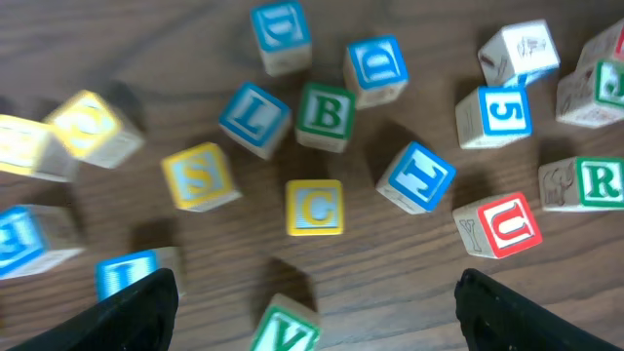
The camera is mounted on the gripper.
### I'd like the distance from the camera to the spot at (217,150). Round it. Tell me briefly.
Approximately 18 centimeters.

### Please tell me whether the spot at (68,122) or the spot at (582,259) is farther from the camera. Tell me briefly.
The spot at (582,259), I'd say.

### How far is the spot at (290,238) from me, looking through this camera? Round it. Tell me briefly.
Close to 20 centimeters.

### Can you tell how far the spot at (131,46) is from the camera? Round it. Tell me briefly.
It's 22 centimeters away.

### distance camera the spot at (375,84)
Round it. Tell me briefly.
Looks like 19 centimeters.

